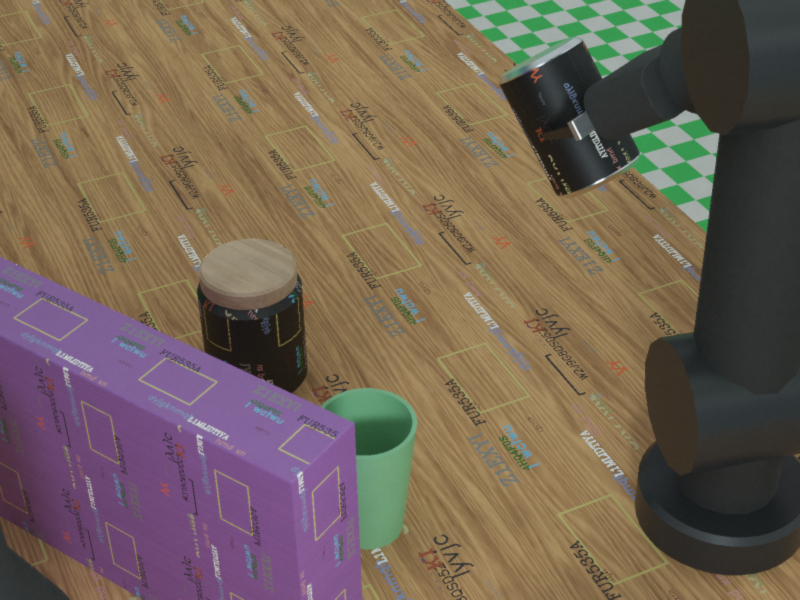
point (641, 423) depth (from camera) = 103.7 cm
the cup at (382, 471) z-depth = 89.2 cm
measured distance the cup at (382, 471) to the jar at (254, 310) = 17.4 cm
